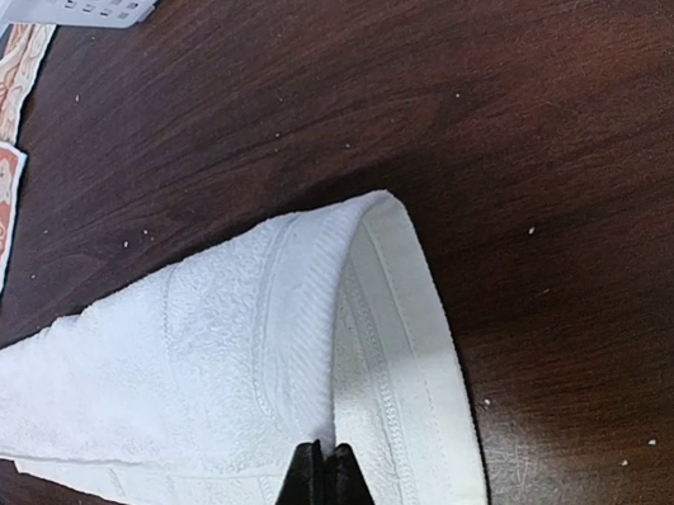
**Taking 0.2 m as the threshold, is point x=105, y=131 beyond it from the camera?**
yep

